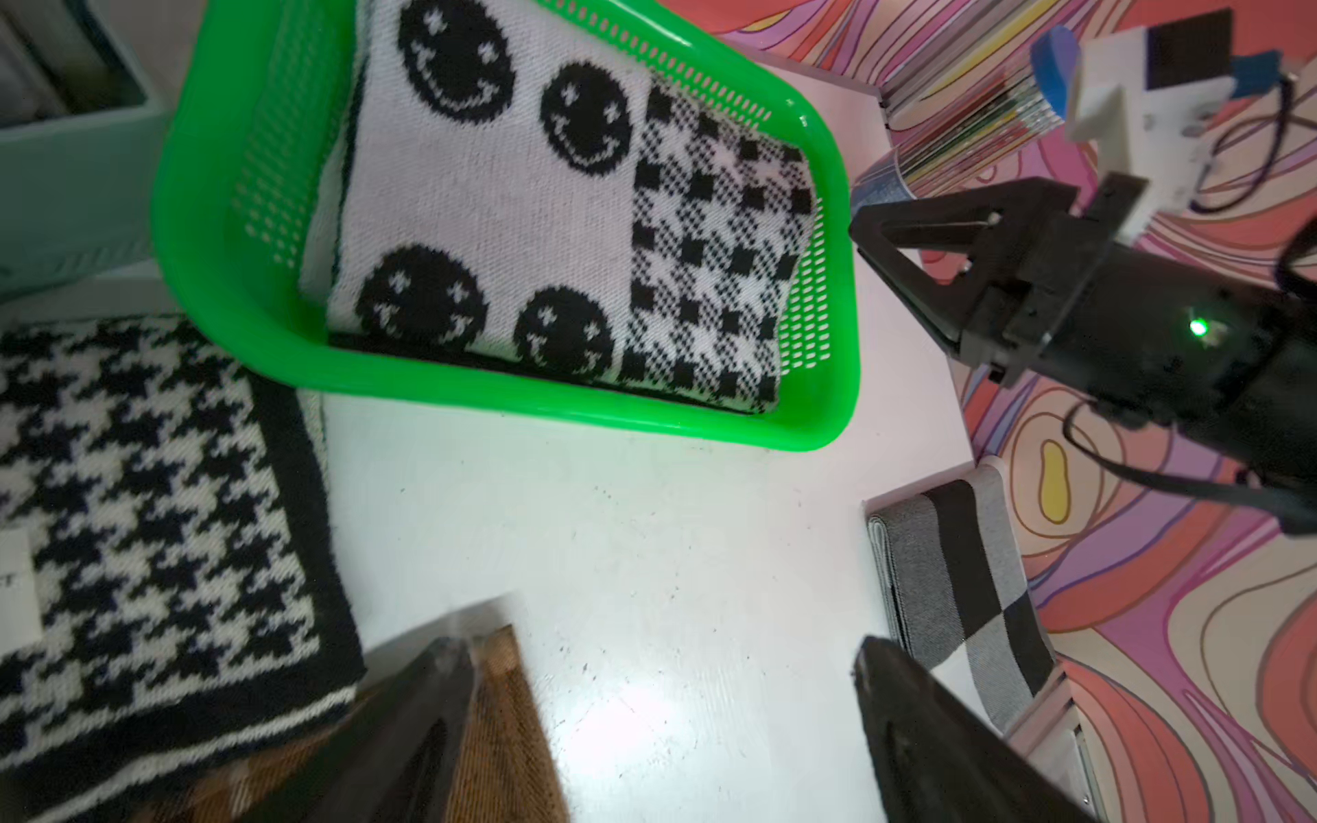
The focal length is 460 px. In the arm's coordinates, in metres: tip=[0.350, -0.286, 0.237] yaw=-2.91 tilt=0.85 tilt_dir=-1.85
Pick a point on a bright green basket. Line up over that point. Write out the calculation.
Bright green basket: pixel (254, 129)
Spot straight below the gripper: (485, 577)
Offset right in the image ≈ -0.121 m
Offset up in the image ≈ 0.178 m
Image right, in the arm's axes = (cos(yaw), sin(yaw)) = (cos(-2.91), sin(-2.91)) = (-0.973, -0.230)
Image up, in the arm's axes = (-sin(yaw), cos(yaw)) = (0.230, -0.973)
Move = offset right * image right + offset up * image up = -0.121 * (-0.973, -0.230) + 0.178 * (0.230, -0.973) = (0.159, -0.145) m
Goal = tip + move = (0.350, -0.286) + (0.159, -0.145) = (0.509, -0.431) m
Distance to move = sqrt(0.159^2 + (-0.145)^2) = 0.215 m
Lined up to begin with (within 0.02 m)? 0.215 >= 0.02, so no
